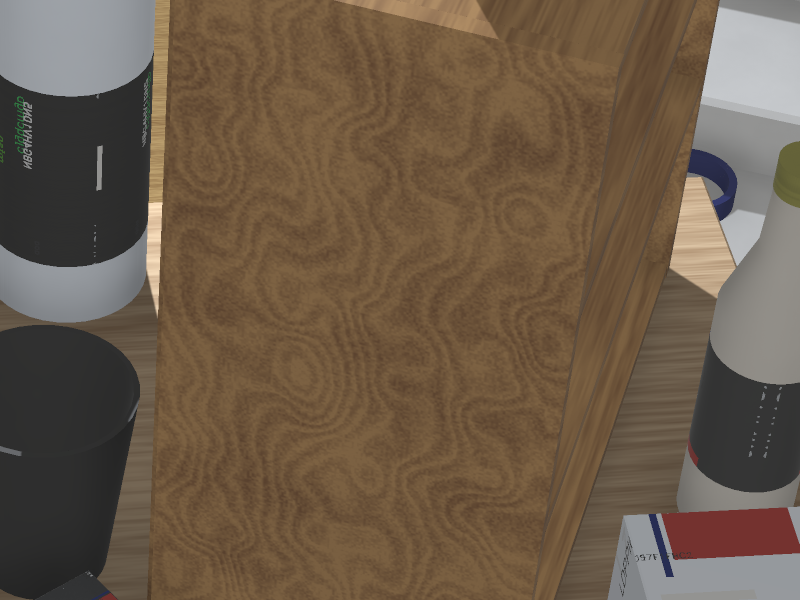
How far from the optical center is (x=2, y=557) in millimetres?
1446

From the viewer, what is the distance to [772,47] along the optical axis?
277.6 cm

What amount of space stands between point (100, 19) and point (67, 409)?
195 millimetres

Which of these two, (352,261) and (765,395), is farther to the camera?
(765,395)

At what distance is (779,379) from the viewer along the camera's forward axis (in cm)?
145.3

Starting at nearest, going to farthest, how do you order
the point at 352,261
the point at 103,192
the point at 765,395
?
the point at 352,261
the point at 765,395
the point at 103,192

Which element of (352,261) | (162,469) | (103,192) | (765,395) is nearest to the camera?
(352,261)

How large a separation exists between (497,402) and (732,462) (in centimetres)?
24.8

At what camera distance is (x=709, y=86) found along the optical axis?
8.933 feet

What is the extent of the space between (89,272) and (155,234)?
3.49 inches

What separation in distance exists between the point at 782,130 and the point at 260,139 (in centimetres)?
176.5

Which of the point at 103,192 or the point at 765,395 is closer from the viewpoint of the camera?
the point at 765,395

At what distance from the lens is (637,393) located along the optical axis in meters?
1.612

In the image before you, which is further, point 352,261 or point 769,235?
point 769,235

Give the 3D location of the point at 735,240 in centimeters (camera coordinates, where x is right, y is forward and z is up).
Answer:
(32.5, 289.5, 5.8)

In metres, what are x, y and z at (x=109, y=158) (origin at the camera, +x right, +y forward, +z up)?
(-0.151, 1.550, 0.073)

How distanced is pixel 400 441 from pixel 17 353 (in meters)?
0.233

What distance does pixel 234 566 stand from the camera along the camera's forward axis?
1396 millimetres

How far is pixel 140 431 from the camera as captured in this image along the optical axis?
1.559m

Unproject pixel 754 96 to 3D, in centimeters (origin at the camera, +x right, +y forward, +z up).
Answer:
(32.2, 271.7, 18.5)

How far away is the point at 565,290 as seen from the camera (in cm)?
123.3

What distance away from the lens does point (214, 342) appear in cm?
130.8

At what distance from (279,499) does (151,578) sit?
0.101m
